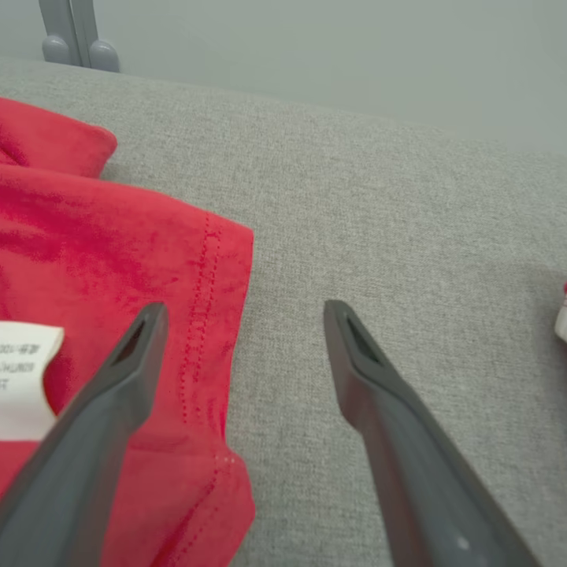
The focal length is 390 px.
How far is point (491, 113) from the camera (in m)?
0.561
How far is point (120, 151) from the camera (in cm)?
20.7
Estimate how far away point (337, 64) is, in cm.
53.0
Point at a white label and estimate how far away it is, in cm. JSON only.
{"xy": [11, 349], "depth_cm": 9.5}
